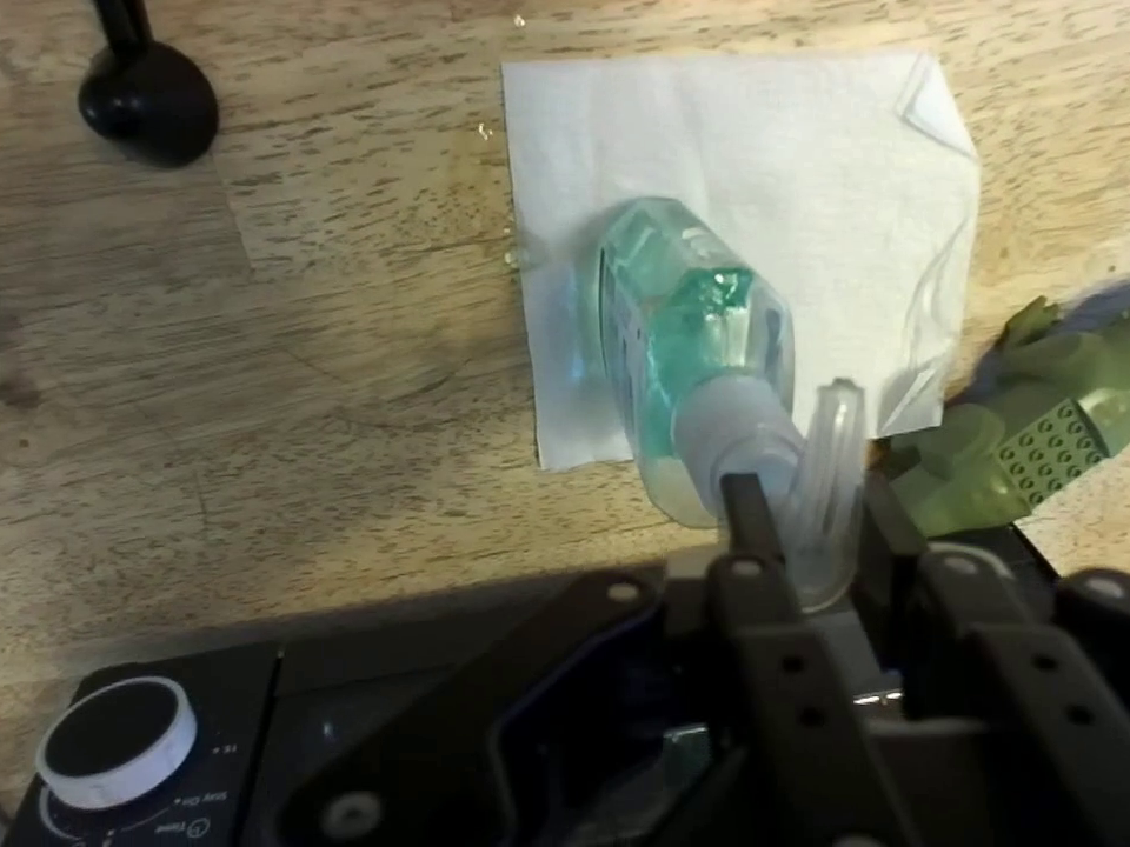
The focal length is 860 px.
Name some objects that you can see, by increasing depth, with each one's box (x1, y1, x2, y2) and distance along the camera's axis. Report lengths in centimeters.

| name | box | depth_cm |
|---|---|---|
| clear pump bottle | [599, 198, 864, 608] | 20.2 |
| black plastic utensil | [78, 0, 219, 167] | 24.1 |
| white cloth | [504, 52, 979, 469] | 30.4 |

